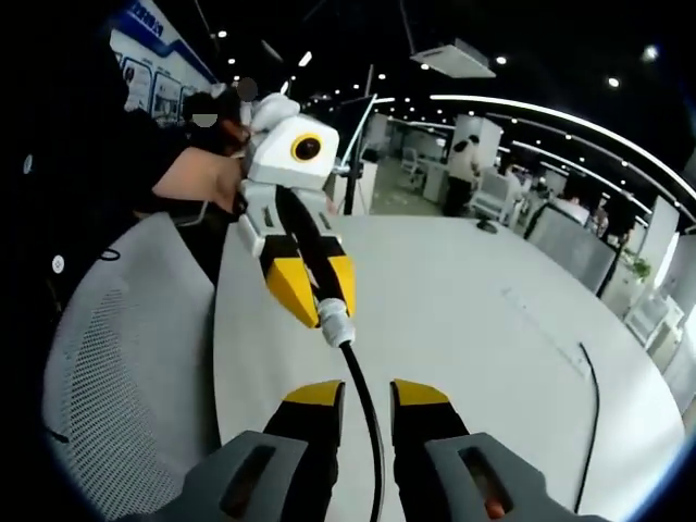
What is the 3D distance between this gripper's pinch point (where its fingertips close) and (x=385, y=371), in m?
0.162

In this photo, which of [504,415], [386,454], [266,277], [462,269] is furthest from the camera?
[462,269]

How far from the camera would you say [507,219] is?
2432 mm

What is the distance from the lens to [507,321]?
1.246 ft

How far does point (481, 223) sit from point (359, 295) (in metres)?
0.737

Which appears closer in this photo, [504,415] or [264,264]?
[264,264]

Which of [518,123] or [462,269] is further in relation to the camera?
[518,123]

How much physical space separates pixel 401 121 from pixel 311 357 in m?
6.177

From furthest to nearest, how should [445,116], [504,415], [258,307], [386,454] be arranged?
[445,116]
[258,307]
[504,415]
[386,454]

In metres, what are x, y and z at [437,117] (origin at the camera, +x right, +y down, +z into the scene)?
(2.118, -4.022, 4.864)

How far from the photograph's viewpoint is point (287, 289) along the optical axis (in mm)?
150

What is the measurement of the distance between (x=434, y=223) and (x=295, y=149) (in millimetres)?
690

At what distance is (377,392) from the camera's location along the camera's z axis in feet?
0.800

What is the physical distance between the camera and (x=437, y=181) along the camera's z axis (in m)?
3.754

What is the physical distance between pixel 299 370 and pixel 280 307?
11.6cm

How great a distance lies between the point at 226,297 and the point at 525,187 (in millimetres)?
3934

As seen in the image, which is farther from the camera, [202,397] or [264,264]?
[202,397]

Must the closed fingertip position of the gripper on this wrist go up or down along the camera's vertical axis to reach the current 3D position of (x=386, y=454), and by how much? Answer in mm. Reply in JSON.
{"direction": "down", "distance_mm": 126}

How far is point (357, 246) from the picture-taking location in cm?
54.2

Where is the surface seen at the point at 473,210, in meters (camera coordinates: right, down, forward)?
(1.451, -0.745, 2.559)

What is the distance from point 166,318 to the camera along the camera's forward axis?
214 millimetres

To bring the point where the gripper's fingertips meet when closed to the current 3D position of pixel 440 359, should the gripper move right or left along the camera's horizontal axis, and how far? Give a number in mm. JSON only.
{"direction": "right", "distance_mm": 114}

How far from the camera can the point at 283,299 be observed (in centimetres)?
15.4

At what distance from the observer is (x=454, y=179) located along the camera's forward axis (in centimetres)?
315.8

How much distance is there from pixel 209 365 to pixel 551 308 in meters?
0.736

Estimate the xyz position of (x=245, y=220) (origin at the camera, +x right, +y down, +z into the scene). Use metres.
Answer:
(-0.091, -0.040, 0.168)

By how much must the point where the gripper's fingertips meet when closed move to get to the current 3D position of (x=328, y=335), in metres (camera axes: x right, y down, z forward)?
(-0.022, -0.020, 0.015)
